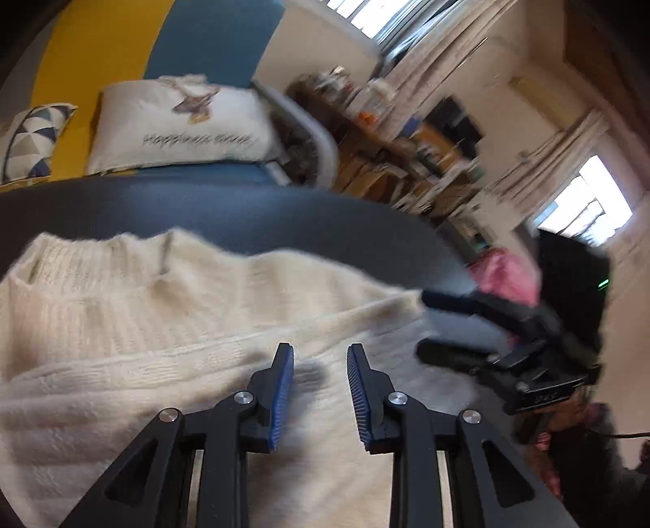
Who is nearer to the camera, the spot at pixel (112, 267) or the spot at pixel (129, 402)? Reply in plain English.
Looking at the spot at pixel (112, 267) and the spot at pixel (129, 402), what sits nearer the lens is the spot at pixel (129, 402).
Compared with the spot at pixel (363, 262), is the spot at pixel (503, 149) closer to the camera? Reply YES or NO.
NO
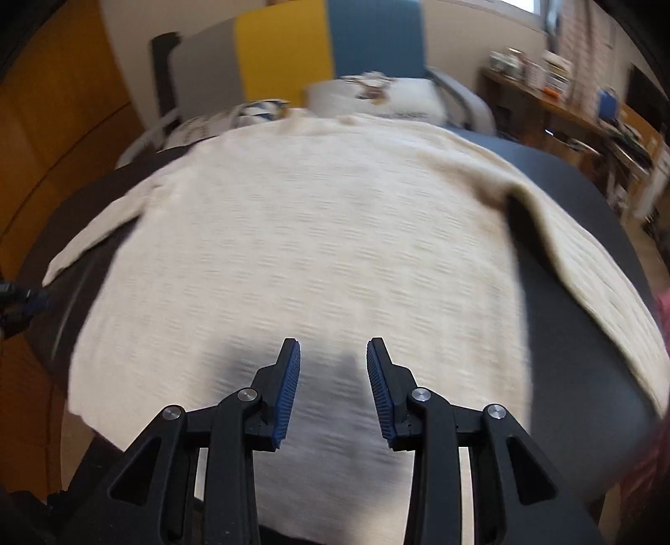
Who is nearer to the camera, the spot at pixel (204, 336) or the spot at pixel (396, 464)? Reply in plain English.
Looking at the spot at pixel (204, 336) and the spot at pixel (396, 464), what sits nearer the lens is the spot at pixel (396, 464).
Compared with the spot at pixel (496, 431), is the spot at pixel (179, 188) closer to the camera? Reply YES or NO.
NO
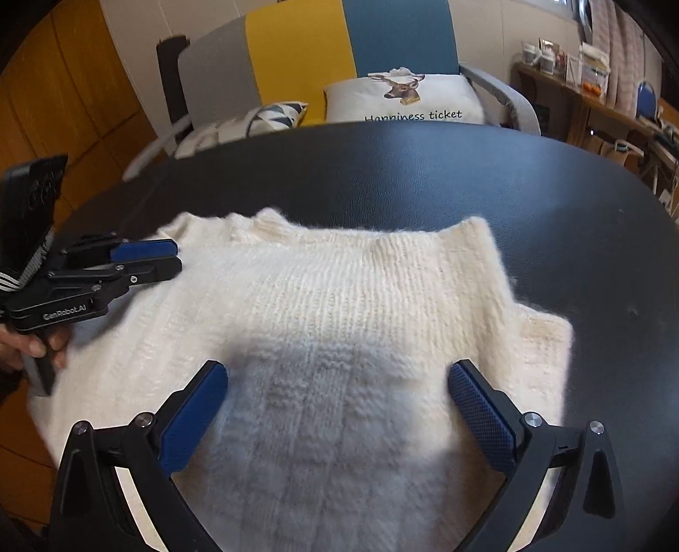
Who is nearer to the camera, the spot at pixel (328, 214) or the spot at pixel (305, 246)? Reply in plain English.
Looking at the spot at pixel (328, 214) and the spot at pixel (305, 246), what sits nearer the lens is the spot at pixel (305, 246).
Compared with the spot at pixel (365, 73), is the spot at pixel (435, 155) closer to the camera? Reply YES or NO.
YES
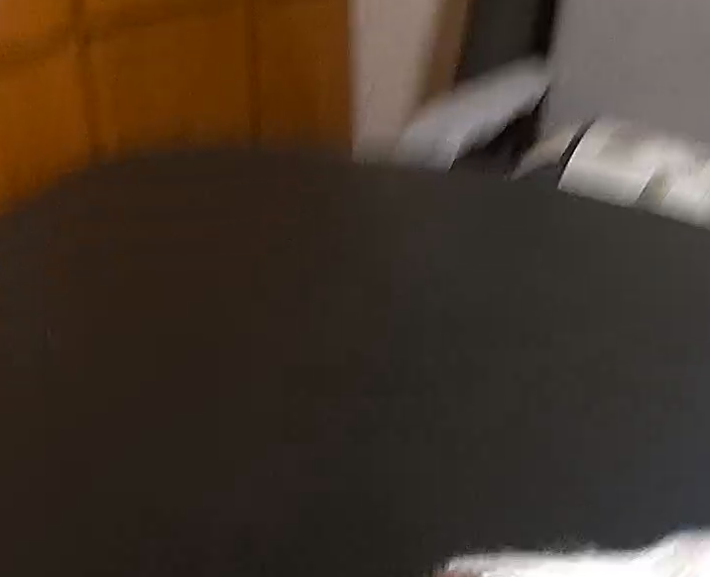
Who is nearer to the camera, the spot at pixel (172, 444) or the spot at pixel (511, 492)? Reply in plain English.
Looking at the spot at pixel (172, 444) and the spot at pixel (511, 492), what sits nearer the lens is the spot at pixel (511, 492).
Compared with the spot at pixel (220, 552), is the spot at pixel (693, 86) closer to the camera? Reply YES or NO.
NO
